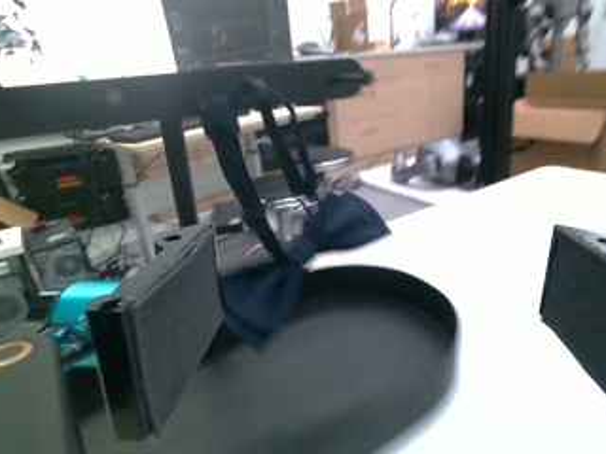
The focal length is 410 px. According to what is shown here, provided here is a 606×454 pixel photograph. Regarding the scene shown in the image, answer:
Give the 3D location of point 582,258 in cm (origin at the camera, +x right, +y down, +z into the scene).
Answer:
(5.9, 0.7, 8.2)

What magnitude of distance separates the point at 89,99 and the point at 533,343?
0.991 ft

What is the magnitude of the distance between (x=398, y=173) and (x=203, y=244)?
2708 millimetres

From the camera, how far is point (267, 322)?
0.249 m

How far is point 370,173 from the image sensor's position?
3081 millimetres

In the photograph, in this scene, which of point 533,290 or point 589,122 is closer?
point 533,290

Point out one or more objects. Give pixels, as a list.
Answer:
- bow tie (347, 222)

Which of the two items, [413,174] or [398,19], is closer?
[413,174]

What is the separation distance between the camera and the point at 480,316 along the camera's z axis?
0.305 m

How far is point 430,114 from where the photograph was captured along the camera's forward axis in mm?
3329

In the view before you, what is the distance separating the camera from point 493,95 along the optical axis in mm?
1316

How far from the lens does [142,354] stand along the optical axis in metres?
0.066

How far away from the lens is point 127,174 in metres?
1.670

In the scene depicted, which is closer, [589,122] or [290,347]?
[290,347]

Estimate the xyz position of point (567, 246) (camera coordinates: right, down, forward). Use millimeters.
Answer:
(60, 4, 87)

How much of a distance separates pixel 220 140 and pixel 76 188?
269.0 centimetres

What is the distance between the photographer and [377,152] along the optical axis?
125.16 inches

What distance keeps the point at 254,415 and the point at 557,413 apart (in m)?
0.174
